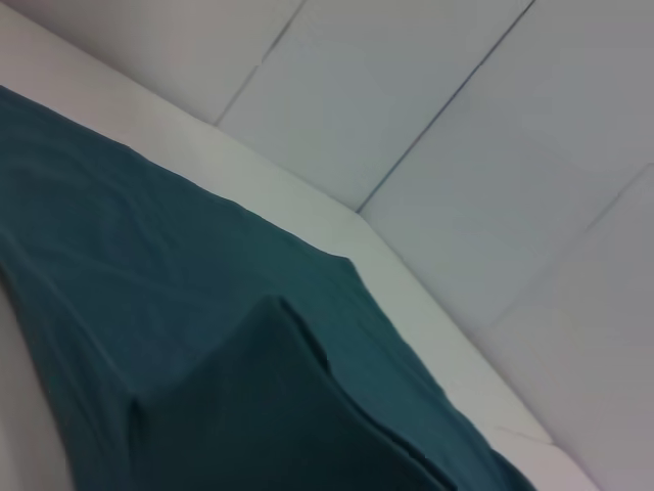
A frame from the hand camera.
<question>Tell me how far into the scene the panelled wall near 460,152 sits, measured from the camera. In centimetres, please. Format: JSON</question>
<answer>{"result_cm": 114.7}</answer>
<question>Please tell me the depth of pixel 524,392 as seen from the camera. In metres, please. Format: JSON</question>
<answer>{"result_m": 0.937}</answer>
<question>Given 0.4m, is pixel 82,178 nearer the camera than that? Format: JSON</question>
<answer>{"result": false}</answer>
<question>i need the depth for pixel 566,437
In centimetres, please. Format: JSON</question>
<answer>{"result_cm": 87.6}</answer>
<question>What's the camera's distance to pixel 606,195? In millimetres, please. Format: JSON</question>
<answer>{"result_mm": 944}</answer>
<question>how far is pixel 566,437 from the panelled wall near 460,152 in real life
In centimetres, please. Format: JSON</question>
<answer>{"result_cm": 52.4}</answer>
